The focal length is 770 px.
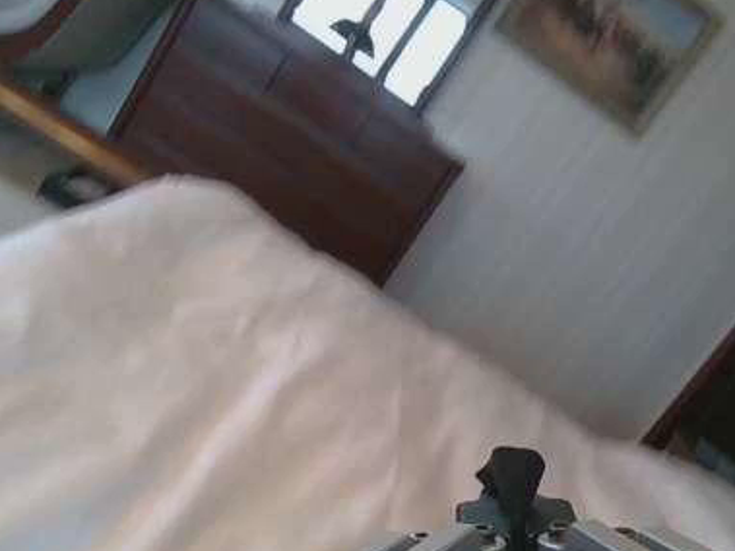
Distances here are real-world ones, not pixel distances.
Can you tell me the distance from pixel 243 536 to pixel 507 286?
2.952m

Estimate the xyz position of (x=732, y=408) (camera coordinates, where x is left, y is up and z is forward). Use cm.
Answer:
(-165.0, -59.8, 326.5)

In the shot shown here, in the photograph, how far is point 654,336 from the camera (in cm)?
348.3

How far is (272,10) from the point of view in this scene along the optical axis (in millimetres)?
3199

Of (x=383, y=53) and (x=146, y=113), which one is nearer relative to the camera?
(x=146, y=113)

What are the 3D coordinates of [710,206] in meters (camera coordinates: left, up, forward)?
(-1.547, 0.316, 3.329)

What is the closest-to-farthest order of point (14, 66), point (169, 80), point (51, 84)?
1. point (14, 66)
2. point (169, 80)
3. point (51, 84)

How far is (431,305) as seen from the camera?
3.490 metres

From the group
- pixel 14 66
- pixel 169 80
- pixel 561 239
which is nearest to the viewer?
pixel 14 66

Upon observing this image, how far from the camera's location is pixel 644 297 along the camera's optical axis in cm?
344.3

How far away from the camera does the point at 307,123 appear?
2.873 meters

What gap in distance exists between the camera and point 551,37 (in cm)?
319.3

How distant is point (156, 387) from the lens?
28.98 inches

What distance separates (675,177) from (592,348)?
33.98 inches

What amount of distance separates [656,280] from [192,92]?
2.121 metres

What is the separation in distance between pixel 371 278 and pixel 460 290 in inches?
25.04

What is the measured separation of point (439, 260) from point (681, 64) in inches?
52.55

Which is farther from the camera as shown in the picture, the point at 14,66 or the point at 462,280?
the point at 462,280

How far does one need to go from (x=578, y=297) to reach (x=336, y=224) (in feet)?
4.050

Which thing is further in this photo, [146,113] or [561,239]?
[561,239]

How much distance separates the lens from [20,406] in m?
0.593

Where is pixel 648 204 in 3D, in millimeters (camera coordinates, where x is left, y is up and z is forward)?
(-1259, 320, 3344)

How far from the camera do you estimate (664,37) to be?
10.410 feet
